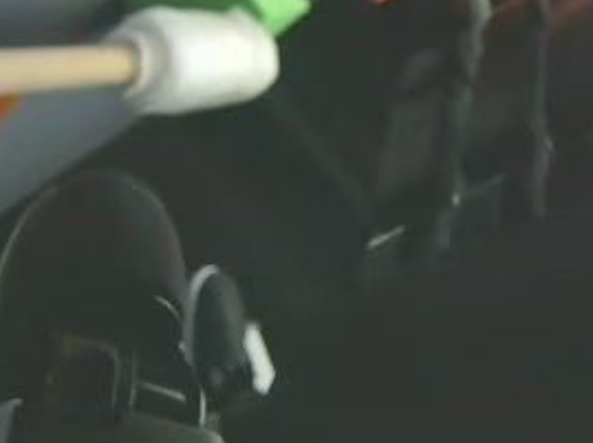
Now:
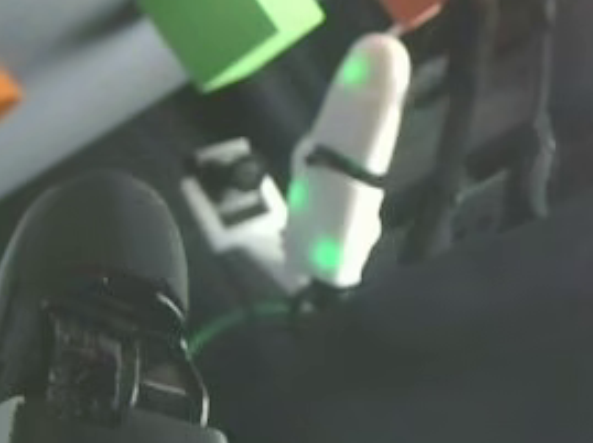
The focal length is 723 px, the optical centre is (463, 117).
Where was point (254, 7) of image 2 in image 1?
out of view
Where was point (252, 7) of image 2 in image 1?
out of view
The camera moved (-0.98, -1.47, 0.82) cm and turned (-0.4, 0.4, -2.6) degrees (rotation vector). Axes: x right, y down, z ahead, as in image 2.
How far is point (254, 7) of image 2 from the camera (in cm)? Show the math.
In image 1: out of view, so can't triangulate
Estimated depth: about 37.8 cm
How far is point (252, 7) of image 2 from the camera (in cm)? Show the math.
In image 1: out of view, so can't triangulate
Estimated depth: about 37.9 cm
